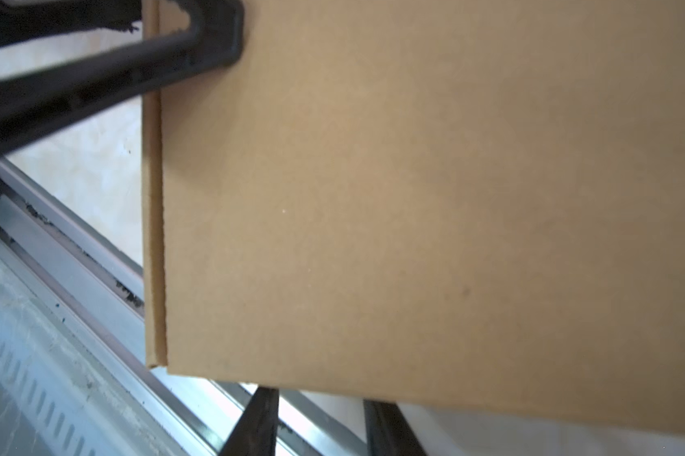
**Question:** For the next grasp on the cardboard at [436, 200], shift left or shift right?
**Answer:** The cardboard at [436, 200]? right.

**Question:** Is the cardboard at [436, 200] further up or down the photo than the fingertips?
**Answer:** In the photo, the cardboard at [436, 200] appears further up.

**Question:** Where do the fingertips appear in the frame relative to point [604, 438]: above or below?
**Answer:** The fingertips appear above point [604, 438] in the frame.

